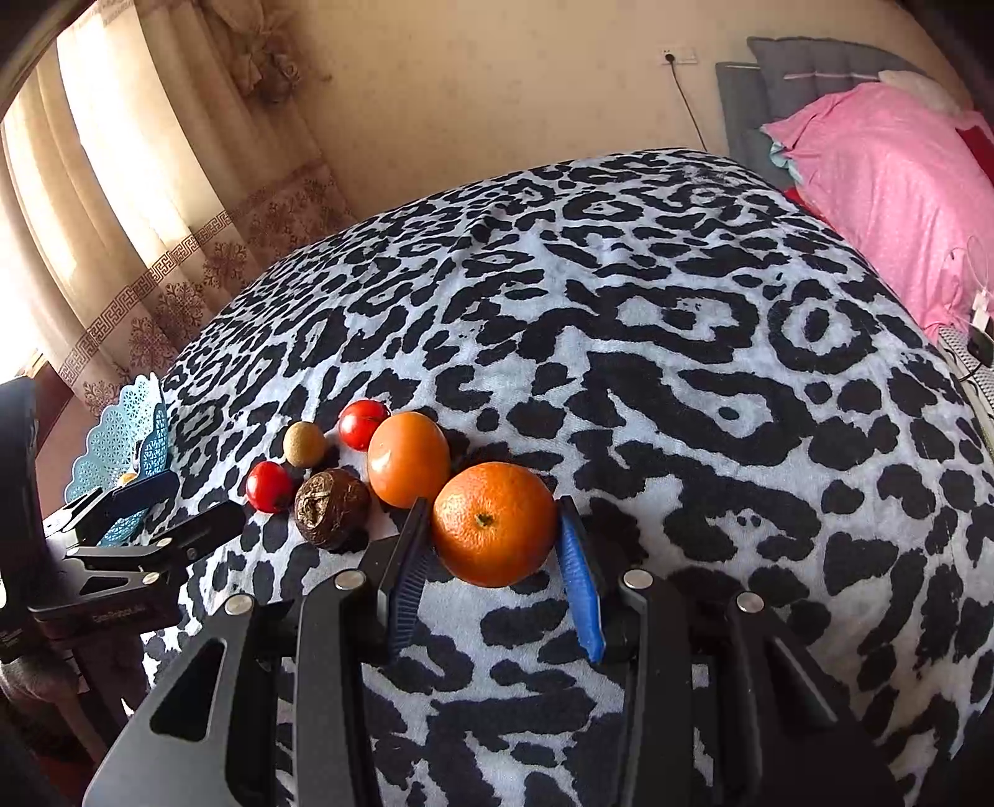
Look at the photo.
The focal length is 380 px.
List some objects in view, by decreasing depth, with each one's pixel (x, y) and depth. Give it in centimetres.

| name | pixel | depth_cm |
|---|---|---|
| red cherry tomato | [358, 422] | 18.4 |
| red cherry tomato | [269, 488] | 17.9 |
| dark brown dried fruit | [332, 504] | 15.5 |
| orange tomato | [408, 457] | 14.7 |
| orange tomato | [494, 524] | 10.1 |

